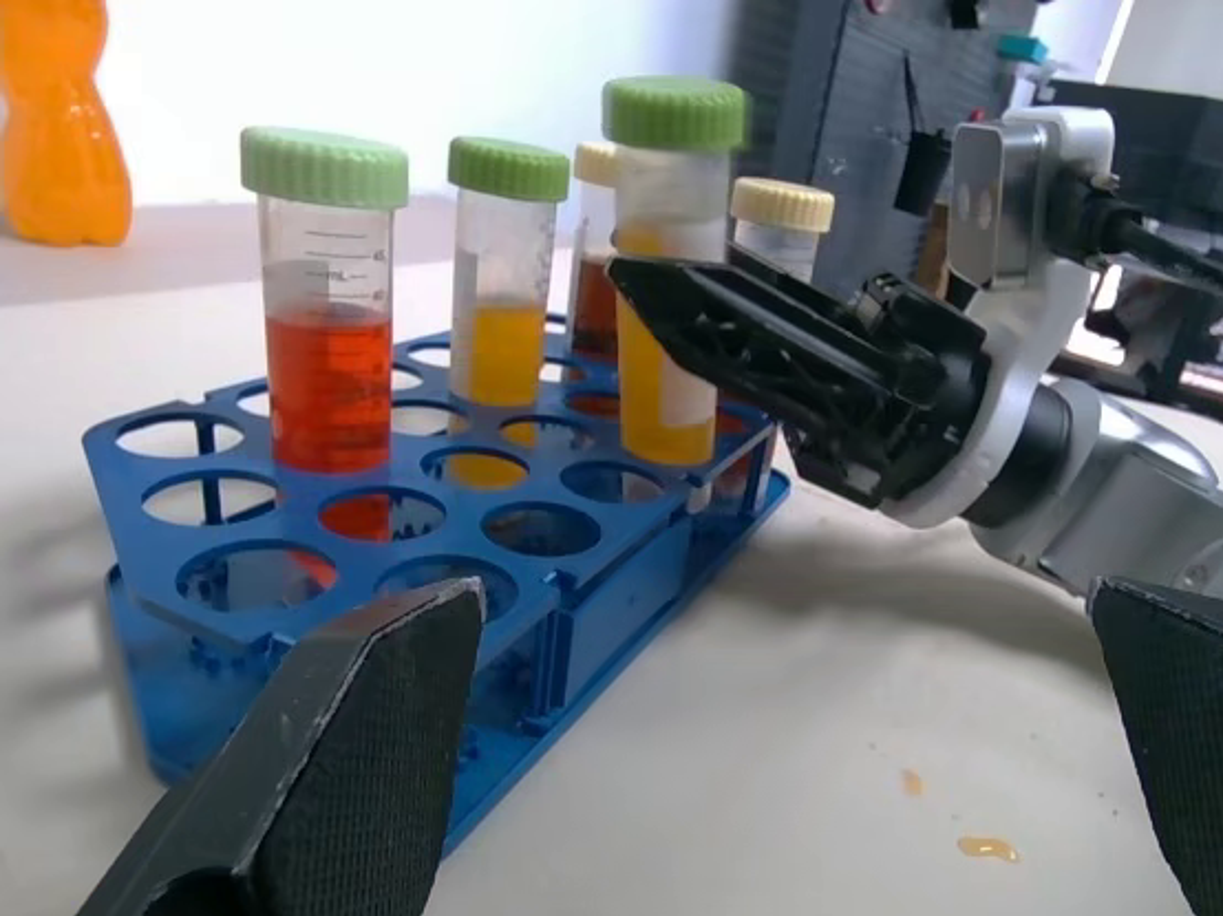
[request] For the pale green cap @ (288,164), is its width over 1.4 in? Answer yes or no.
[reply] no
